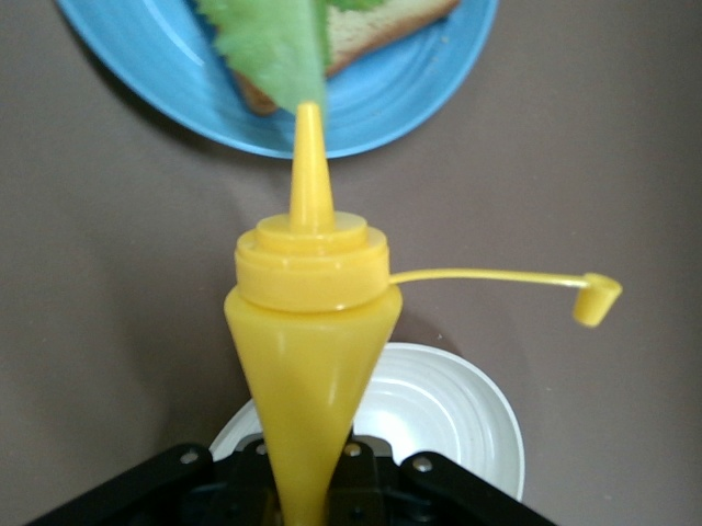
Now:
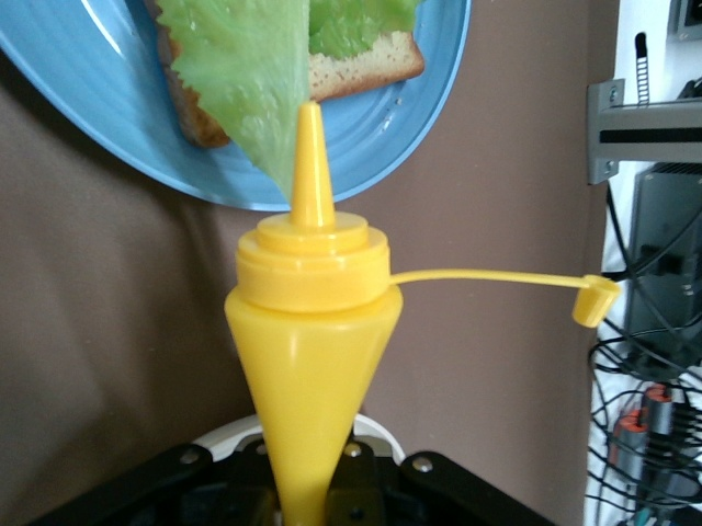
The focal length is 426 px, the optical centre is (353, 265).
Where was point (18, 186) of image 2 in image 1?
[139, 171]
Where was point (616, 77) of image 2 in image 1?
out of view
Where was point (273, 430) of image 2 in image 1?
moved
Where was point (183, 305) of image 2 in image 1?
hidden
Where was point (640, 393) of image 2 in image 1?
out of view
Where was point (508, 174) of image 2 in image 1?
[604, 95]
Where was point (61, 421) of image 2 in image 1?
[191, 353]
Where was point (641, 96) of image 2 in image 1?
out of view
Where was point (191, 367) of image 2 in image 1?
hidden
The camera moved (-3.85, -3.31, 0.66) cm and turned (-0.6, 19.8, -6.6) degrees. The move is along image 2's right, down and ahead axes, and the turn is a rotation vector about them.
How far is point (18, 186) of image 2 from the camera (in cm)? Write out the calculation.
Same point in image 1: (139, 171)
Lens distortion: small
Without the rotation = (139, 171) rotated by (0.6, -19.8, 6.6) degrees = (-78, 97)
Parallax in x = -78 - 18 = -96 px
Pixels from centre = -78 - 353 = -431 px
Depth = (focal length * move right - pixels from centre * move ahead) / parallax = (426 * (-3.85) - (-431) * 0.66) / (-96) = (-1640.1 - (-284.46)) / (-96) = -1355.64 / (-96) = 14.1 cm
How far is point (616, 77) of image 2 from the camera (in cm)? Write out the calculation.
Same point in image 1: out of view, so can't triangulate
Estimated depth ≈ 35.7 cm
